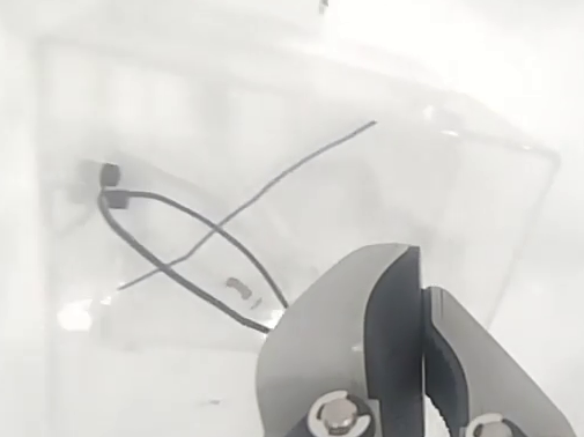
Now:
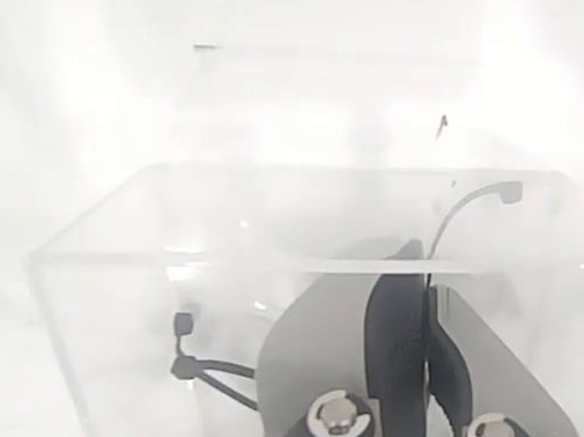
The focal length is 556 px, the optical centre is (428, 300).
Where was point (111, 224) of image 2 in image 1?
[9, 97]
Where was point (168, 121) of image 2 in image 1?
out of view
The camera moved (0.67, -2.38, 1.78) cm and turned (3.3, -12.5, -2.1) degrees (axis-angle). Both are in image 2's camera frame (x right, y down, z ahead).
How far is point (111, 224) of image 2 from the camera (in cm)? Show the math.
In image 1: (9, 97)
Lens distortion: too large to triangulate
Estimated depth ≈ 12.0 cm
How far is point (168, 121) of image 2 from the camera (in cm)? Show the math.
In image 1: out of view, so can't triangulate
Estimated depth ≈ 11.1 cm
